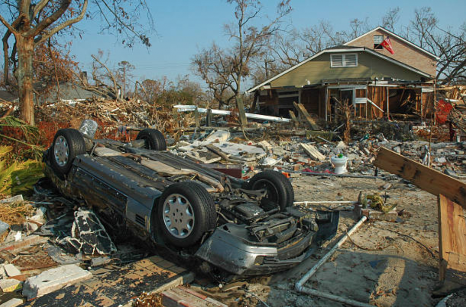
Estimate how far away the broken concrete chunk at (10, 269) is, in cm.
466.0
